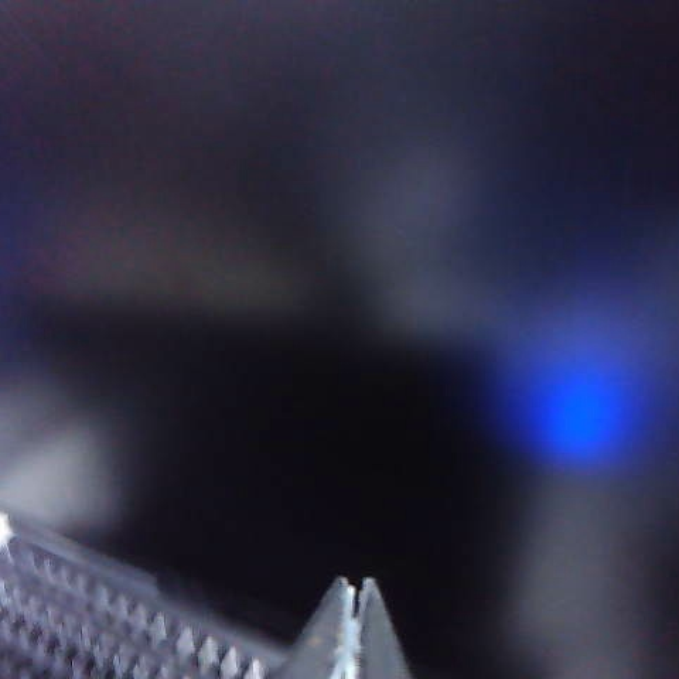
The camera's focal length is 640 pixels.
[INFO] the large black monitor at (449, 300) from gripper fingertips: 13 cm
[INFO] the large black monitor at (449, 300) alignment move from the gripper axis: right by 2 cm, down by 2 cm
